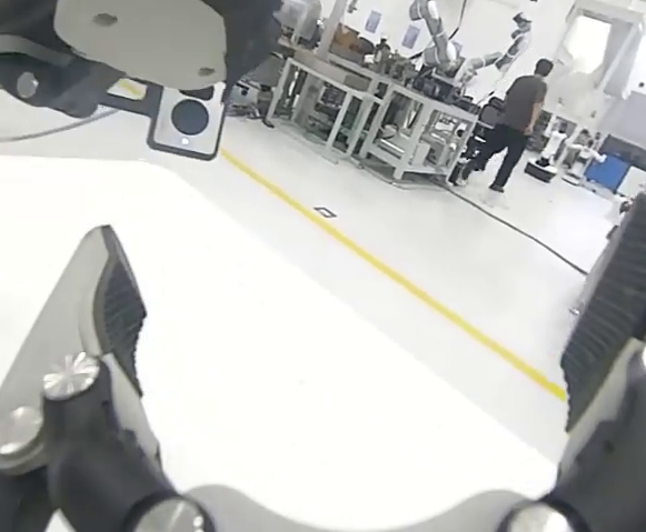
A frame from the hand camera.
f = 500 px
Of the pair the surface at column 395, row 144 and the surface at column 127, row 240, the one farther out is the surface at column 395, row 144.
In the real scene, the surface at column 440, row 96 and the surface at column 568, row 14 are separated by three hundred thirty-six centimetres, point to point.
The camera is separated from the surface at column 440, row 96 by four hundred twenty-four centimetres.
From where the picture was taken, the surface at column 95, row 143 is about two hundred fifty-four centimetres away.
